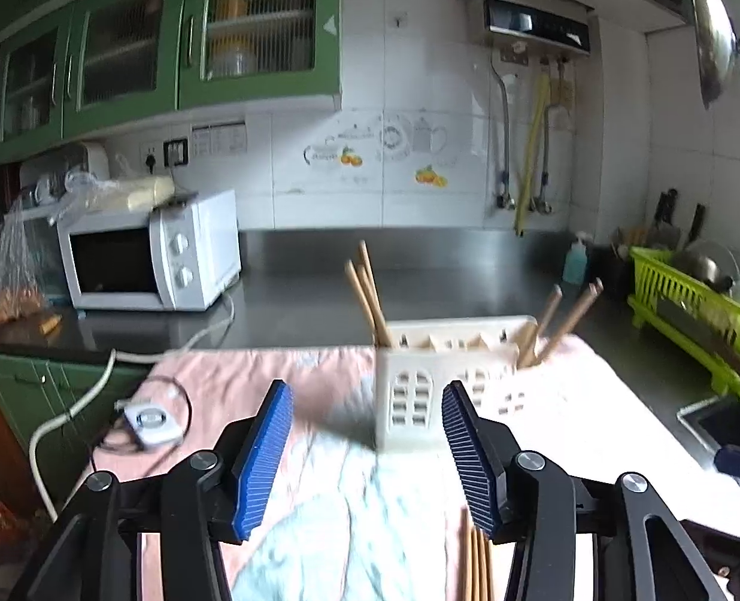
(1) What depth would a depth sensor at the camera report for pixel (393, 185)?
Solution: The z-distance from the camera to pixel (393, 185) is 107.8 cm.
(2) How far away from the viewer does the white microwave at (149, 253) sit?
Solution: The depth of the white microwave at (149, 253) is 72.8 cm.
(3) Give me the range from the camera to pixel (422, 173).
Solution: Pixel (422, 173) sits 107.0 cm from the camera.
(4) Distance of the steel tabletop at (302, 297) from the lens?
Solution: The depth of the steel tabletop at (302, 297) is 90.9 cm.
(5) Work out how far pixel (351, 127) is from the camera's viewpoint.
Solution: From where the picture was taken, pixel (351, 127) is about 100.3 cm away.
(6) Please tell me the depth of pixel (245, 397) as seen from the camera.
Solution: In camera coordinates, pixel (245, 397) has a depth of 50.2 cm.
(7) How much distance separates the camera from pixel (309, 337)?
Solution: Measured from the camera, pixel (309, 337) is 71.4 cm away.
